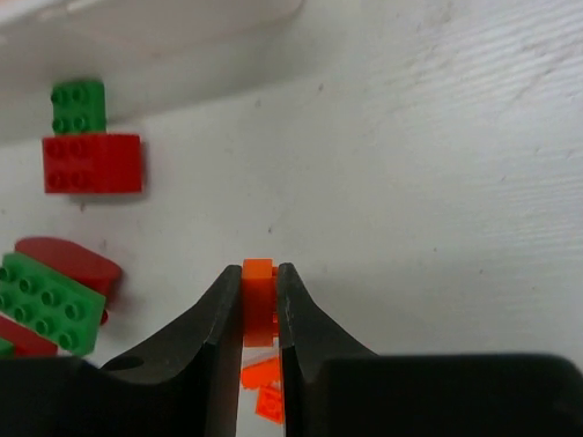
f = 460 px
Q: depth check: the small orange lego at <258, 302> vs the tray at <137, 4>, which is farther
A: The tray is more distant.
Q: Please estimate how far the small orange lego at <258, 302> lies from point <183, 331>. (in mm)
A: 48 mm
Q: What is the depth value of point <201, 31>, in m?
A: 0.216 m from the camera.
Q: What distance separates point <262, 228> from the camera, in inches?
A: 9.2 in or so.
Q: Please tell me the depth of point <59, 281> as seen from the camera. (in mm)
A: It's roughly 224 mm from the lens.
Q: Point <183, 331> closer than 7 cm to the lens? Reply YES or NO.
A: NO
